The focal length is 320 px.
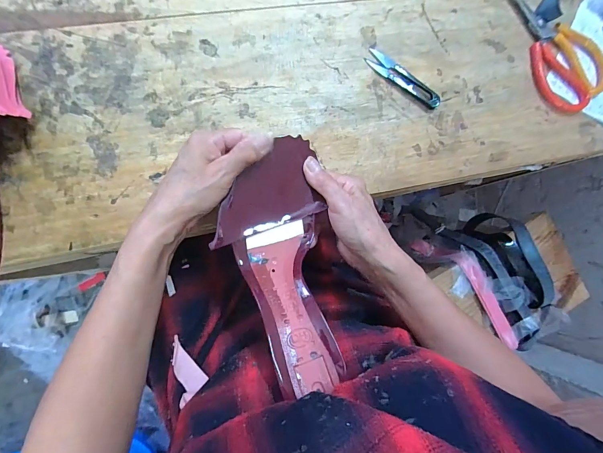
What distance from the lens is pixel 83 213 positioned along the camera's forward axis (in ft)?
1.08

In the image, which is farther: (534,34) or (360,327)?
(534,34)

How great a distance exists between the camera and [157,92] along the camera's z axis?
1.151 feet

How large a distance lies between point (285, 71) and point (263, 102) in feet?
0.16

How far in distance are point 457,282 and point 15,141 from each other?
0.68 m

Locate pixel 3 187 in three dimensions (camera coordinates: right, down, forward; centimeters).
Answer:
(-30.1, -4.0, 32.0)

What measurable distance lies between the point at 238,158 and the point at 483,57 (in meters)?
0.36

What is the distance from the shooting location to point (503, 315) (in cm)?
59.6

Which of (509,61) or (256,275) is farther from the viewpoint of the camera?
(509,61)

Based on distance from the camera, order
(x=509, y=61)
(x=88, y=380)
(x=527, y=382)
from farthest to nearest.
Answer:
(x=509, y=61) > (x=527, y=382) > (x=88, y=380)

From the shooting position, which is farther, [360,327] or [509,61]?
[509,61]

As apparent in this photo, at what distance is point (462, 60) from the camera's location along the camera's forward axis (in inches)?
16.34

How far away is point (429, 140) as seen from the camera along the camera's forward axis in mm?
396

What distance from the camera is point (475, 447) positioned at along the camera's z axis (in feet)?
0.54

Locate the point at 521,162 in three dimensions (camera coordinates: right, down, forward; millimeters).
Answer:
(295, -86, 425)

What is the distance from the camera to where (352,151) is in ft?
1.25

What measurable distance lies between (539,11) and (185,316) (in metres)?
0.63

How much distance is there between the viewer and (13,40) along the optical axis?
0.33 m

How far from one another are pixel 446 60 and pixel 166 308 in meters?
0.49

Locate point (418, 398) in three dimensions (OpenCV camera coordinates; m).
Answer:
(0.070, 0.104, 0.192)

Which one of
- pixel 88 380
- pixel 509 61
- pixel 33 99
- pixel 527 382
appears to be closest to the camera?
pixel 88 380

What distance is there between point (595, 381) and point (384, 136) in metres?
0.84

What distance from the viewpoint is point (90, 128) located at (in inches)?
13.30
